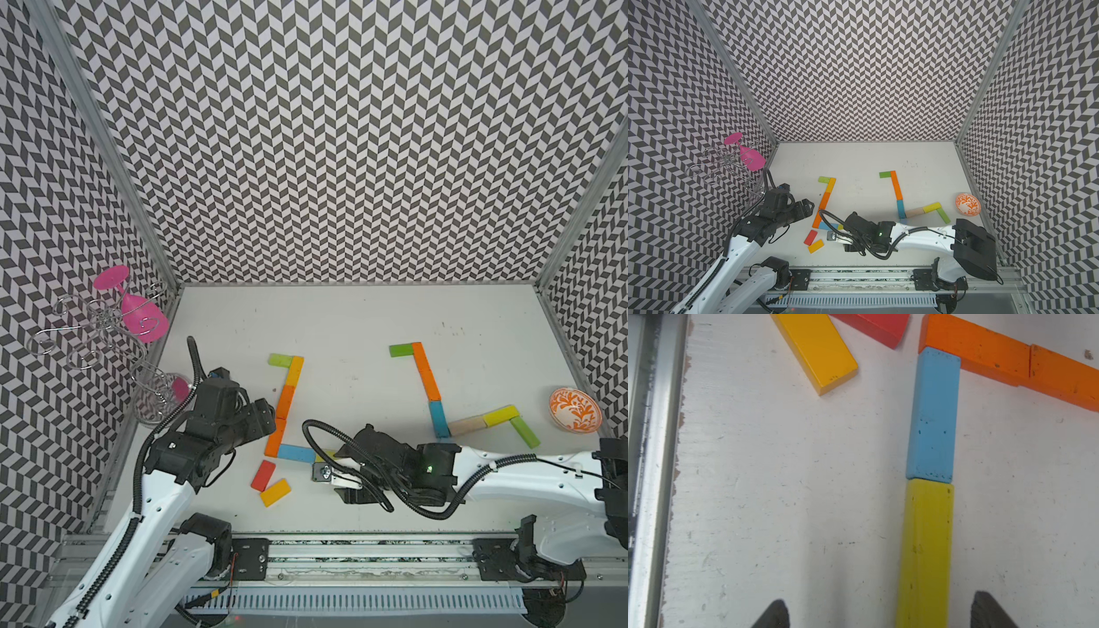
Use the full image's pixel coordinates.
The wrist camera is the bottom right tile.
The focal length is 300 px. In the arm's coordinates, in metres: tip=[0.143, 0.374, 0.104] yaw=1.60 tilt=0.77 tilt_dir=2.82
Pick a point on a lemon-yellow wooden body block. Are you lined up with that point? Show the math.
Lemon-yellow wooden body block: at (925, 559)
Going straight down, the gripper lands at: (819, 574)
Offset right in the image ≈ 0.062 m
Offset up in the image ≈ 0.008 m
Image right, in the arm's axes = (cos(yaw), sin(yaw)) = (cos(1.60), sin(1.60)) = (-0.029, 1.000)
Image up, in the arm's axes = (-sin(yaw), cos(yaw)) = (-1.000, -0.029)
Move = offset right · image right + offset up · image up = 0.062 · (-0.029, 1.000) + 0.008 · (-1.000, -0.029) = (-0.010, 0.062) m
Goal = tip + move = (0.143, 0.374) + (-0.010, 0.062) = (0.133, 0.436) m
Length of the move = √((-0.010)² + 0.062²) = 0.063 m
Lined up (within 0.02 m)? 0.063 ≥ 0.02, so no
